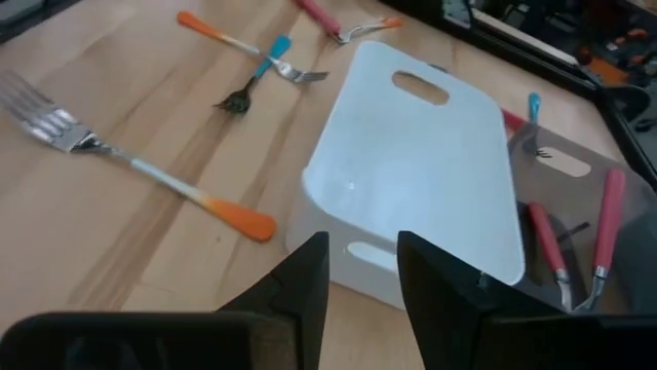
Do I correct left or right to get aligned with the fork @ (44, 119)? Relative to the gripper, the fork @ (44, 119) is on the left.
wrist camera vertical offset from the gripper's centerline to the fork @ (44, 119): In the tool frame, the up-or-down offset from the tool line to the fork @ (44, 119) is 0.7 in up.
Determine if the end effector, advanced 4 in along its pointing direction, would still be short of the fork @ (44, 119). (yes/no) Yes.
